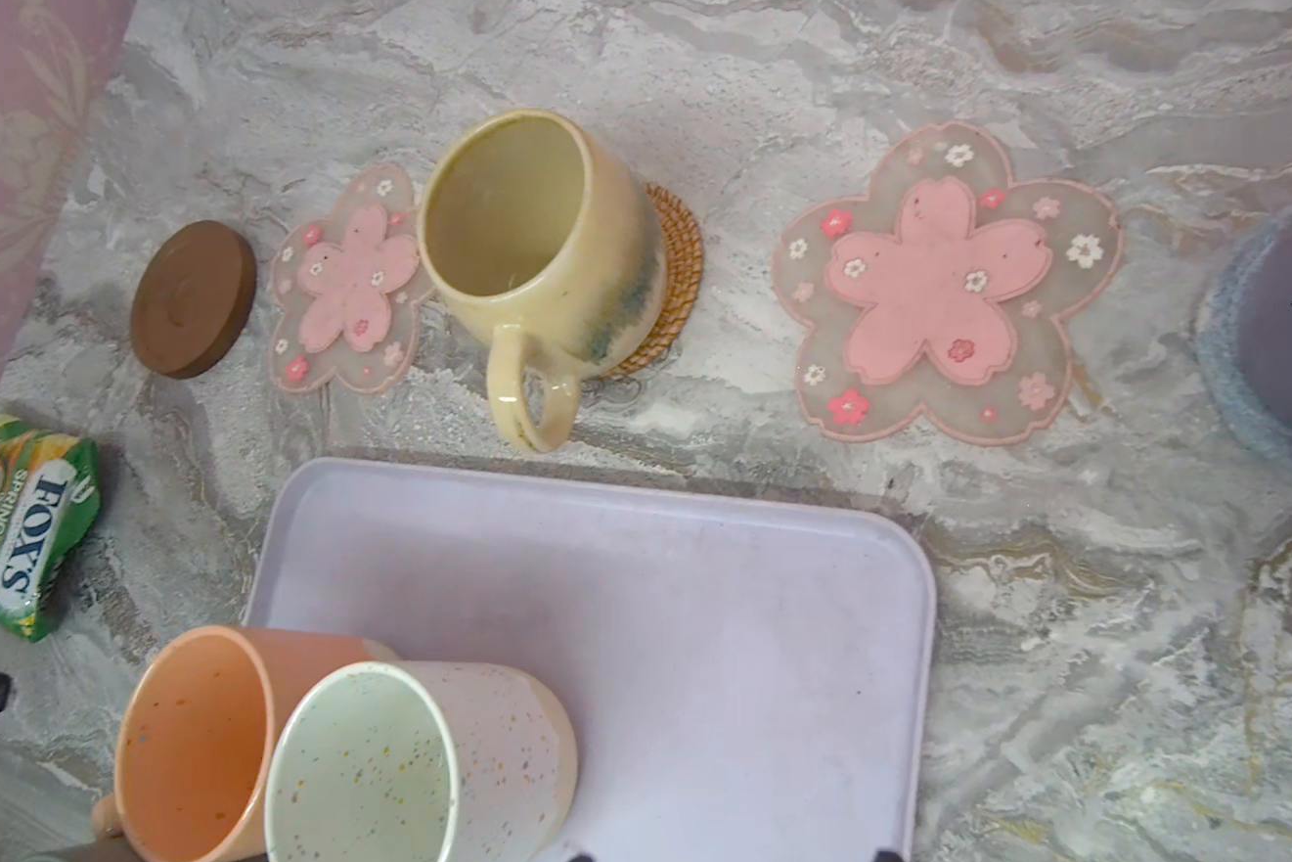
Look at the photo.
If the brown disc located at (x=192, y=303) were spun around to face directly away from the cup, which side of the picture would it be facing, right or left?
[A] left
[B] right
[A]
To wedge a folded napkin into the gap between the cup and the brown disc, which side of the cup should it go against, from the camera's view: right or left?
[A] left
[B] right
[A]
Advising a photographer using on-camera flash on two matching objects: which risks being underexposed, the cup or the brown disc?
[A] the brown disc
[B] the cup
[A]
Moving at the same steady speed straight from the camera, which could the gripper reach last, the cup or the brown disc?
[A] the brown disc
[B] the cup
[A]
